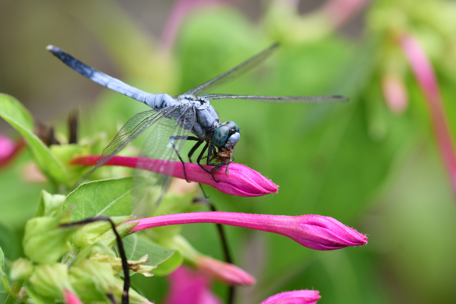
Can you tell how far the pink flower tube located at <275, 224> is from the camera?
4.3 in.
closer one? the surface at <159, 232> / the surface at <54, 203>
Closer: the surface at <54, 203>
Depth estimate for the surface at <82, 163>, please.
4.9 in.
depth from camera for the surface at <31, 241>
It's 3.9 in away.
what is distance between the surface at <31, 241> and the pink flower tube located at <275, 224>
Close to 1.6 in.
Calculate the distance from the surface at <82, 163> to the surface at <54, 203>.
It's about 1.0 in.
